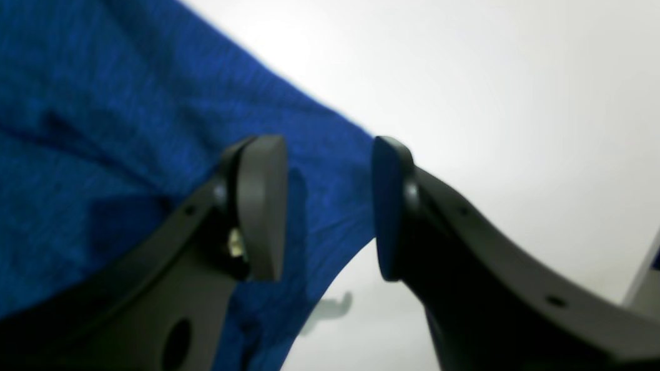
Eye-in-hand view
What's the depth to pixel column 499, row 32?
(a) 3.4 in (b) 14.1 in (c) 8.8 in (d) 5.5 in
(c) 8.8 in
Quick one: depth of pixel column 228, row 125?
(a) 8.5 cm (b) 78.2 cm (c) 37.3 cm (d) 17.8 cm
(d) 17.8 cm
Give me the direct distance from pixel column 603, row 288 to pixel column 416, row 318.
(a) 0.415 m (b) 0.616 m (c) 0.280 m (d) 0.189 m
(d) 0.189 m
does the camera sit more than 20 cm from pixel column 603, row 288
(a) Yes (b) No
(a) Yes
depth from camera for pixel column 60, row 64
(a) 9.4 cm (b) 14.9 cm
(b) 14.9 cm
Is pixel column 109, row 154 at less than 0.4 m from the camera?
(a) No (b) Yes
(b) Yes
